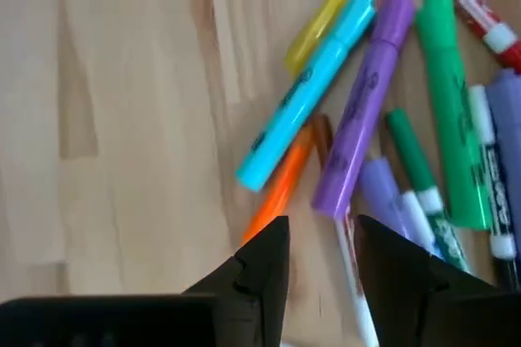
(1) Assess: does a 0.1m forward motion of the gripper take the fingertips past the purple marker located at (348, 145)?
Solution: yes
(2) If the gripper heads right from where it is now, is it moving away from the purple marker located at (348, 145)?
Solution: no
(3) Name the horizontal side of the green marker located at (457, 139), as seen in the picture, where the gripper is.
Solution: left
(4) As seen in this image, should the gripper go down or up to line up with the purple marker located at (348, 145)?
Solution: up
